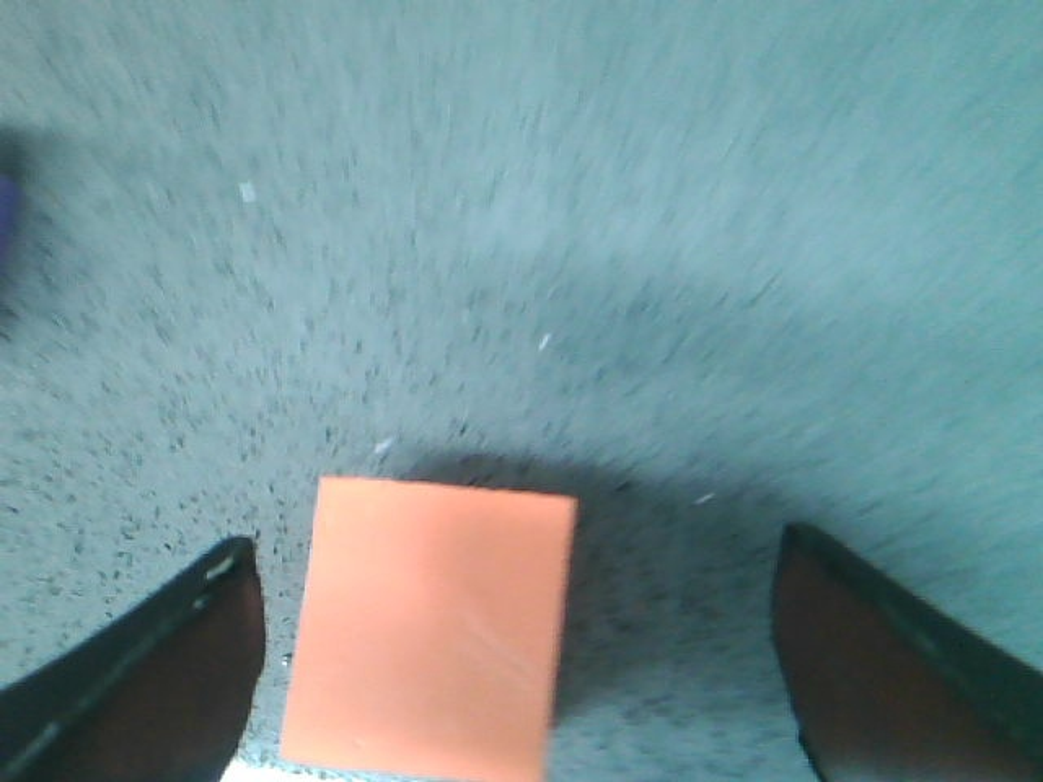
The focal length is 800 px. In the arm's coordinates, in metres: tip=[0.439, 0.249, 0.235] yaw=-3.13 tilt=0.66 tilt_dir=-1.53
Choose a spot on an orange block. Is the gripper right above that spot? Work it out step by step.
Orange block: pixel (432, 626)
Going straight down, the gripper lands at: (543, 601)
Offset right in the image ≈ -0.024 m
Offset up in the image ≈ -0.005 m
Image right, in the arm's axes = (cos(yaw), sin(yaw)) = (cos(-3.13), sin(-3.13)) = (-1.000, -0.012)
Image up, in the arm's axes = (-sin(yaw), cos(yaw)) = (0.012, -1.000)
Move = offset right × image right + offset up × image up = -0.024 × (-1.000, -0.012) + (-0.005) × (0.012, -1.000) = (0.024, 0.005) m
Goal = tip + move = (0.439, 0.249) + (0.024, 0.005) = (0.463, 0.254) m
Length of the move = √(0.024² + 0.005²) = 0.025 m
Lined up (within 0.02 m)? 0.025 ≥ 0.02, so no
